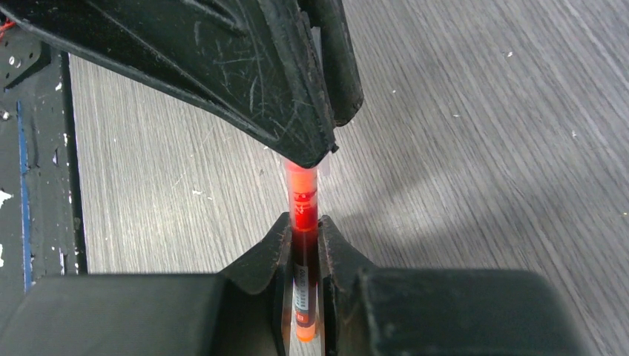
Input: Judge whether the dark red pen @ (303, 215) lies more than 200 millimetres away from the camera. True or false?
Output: False
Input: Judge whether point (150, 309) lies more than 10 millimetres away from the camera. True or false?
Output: True
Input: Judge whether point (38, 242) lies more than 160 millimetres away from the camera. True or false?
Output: True
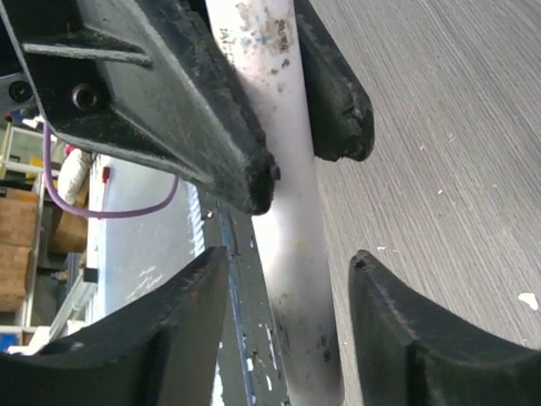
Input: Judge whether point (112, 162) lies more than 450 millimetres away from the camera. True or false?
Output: True
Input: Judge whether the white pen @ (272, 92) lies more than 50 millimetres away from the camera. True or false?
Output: True
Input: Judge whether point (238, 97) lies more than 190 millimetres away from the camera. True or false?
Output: False
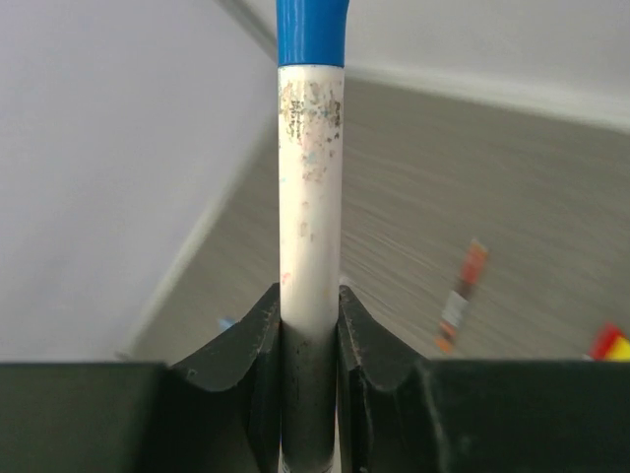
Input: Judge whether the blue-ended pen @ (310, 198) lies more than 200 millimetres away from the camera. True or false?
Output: False
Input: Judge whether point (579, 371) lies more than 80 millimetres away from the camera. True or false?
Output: False
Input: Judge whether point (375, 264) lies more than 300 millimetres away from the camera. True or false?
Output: True
